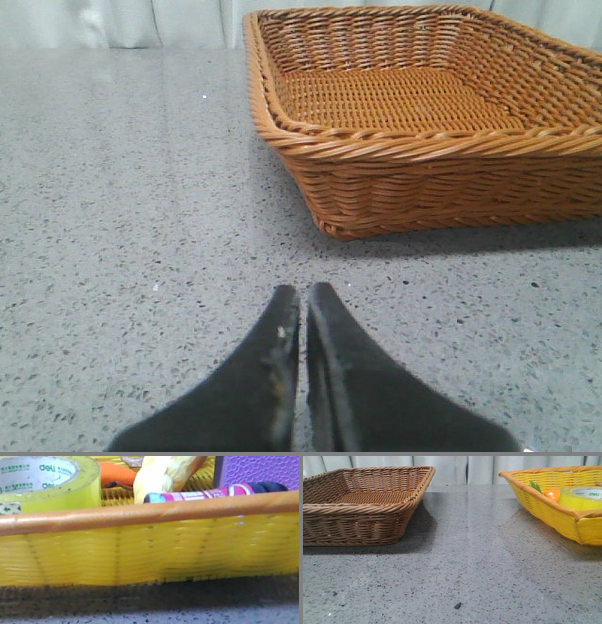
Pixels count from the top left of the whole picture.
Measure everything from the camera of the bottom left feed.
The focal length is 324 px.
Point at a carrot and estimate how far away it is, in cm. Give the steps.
Position in the image: (117, 474)
Edge pixels: (117, 464), (117, 486)
Apparent span = 486 − 464 = 22 px
True span ≈ 2.0 cm
Distance = focal length × true span / apparent span = 324 × 2.0 / 22 = 29.5 cm
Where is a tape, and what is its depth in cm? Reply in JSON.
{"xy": [18, 483], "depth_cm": 26.8}
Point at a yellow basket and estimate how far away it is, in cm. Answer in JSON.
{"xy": [106, 550], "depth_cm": 16.2}
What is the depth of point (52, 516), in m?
0.14
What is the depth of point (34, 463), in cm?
26.2
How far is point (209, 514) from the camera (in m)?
0.14
